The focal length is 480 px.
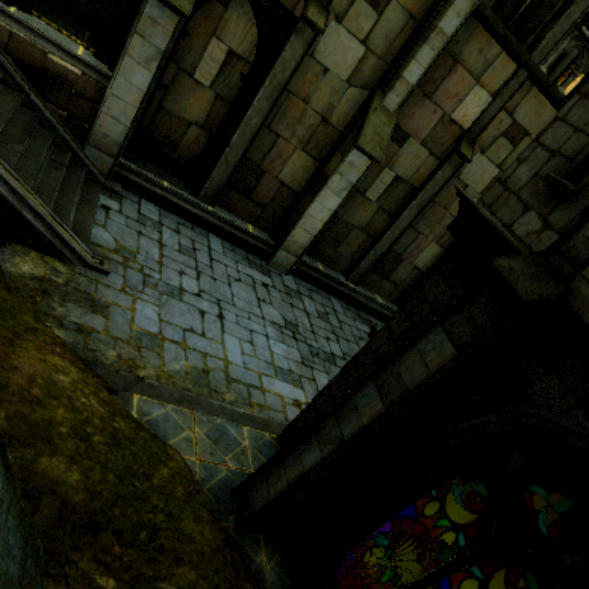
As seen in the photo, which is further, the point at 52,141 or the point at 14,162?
the point at 52,141

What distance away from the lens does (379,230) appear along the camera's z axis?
1726 cm

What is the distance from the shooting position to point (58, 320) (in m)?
8.40

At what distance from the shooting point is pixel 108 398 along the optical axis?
7.20 metres

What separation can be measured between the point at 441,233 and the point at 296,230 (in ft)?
18.8

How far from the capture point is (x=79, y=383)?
22.5 feet

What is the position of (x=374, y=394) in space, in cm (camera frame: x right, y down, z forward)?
(103, 131, 612)

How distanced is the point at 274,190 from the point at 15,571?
13.9m

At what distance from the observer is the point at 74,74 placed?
39.0ft

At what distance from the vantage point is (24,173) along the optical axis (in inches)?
393

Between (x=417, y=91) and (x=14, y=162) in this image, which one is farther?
(x=417, y=91)

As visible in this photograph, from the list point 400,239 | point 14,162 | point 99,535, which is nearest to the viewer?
point 99,535

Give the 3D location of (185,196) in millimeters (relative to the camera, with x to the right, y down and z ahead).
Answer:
(-3174, -2729, 14599)

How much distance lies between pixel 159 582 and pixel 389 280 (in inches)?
588

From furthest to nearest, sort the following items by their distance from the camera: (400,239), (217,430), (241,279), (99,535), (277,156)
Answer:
(400,239) > (277,156) > (241,279) > (217,430) > (99,535)

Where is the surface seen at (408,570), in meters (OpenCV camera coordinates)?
(2.13, 5.17, 8.41)

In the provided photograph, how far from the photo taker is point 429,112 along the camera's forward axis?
602 inches

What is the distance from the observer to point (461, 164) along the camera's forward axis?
16093mm

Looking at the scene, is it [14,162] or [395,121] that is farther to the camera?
[395,121]

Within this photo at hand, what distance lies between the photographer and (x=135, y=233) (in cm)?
1235

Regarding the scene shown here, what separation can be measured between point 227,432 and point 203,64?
968cm

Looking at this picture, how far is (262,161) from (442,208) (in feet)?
21.2

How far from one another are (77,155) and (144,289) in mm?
4293
